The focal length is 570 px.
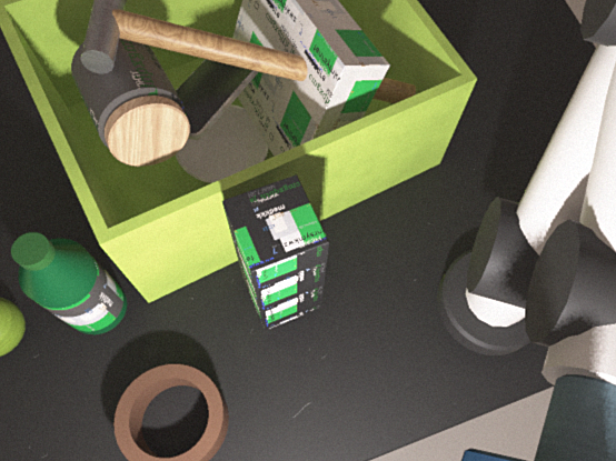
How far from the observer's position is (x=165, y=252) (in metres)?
0.57

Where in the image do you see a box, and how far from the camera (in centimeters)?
[279,249], 47.5 centimeters

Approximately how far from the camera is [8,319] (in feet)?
1.96

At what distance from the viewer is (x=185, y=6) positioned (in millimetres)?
710

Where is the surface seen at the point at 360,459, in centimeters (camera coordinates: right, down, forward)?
(5.6, 24.2, 58.7)

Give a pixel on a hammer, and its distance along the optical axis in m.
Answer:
[189,41], 0.561 m

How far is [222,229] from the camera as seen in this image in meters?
0.59

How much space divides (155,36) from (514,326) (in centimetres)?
47.5

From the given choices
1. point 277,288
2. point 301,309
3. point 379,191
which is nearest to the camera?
point 277,288

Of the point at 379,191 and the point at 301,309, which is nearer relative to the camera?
the point at 301,309

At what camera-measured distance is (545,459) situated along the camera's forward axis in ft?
1.15

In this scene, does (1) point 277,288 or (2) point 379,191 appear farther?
(2) point 379,191

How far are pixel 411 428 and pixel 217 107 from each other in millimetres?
401

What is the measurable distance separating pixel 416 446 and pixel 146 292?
0.78m

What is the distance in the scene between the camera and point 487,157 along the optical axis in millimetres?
742

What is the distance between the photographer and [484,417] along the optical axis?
3.914 feet

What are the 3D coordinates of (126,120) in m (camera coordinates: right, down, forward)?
(-0.158, -0.096, 0.515)

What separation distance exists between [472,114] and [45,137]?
0.56m

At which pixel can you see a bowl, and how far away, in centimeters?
[224,148], 73.2 centimeters

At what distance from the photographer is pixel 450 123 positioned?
64.6 centimetres
